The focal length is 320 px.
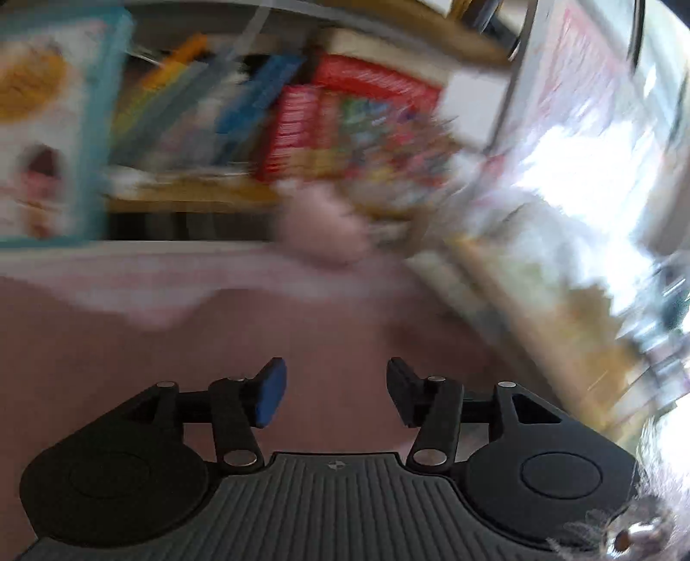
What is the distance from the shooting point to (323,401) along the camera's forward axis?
0.692 feet

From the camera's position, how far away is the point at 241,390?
0.090 m

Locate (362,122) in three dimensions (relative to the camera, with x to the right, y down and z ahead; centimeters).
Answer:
(3.9, -21.8, 38.6)

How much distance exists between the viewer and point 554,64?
12.74 inches

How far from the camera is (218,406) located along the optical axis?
77mm

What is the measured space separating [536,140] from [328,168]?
34.5 cm

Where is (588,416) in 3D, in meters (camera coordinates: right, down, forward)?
(0.166, 0.084, 0.148)

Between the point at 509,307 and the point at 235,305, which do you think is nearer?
the point at 509,307

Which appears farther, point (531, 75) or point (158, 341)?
point (531, 75)

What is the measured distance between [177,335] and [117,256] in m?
0.136

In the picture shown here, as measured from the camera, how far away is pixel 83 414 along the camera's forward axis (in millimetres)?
146

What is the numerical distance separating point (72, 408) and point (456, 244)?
35.5 centimetres

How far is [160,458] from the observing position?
0.165 feet

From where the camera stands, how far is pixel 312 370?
232 mm

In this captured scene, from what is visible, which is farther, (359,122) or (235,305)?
(359,122)

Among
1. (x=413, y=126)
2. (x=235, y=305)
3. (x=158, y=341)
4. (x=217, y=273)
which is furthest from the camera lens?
(x=413, y=126)

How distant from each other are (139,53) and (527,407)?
43.9 centimetres

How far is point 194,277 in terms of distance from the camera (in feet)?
0.939

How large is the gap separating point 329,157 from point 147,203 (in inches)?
11.55

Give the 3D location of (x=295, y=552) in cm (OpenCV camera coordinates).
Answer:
(-0.5, 3.7, 3.4)

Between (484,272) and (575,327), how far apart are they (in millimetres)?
117

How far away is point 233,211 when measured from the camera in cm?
34.9

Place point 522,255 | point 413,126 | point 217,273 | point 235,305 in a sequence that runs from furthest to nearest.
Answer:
1. point 413,126
2. point 522,255
3. point 217,273
4. point 235,305
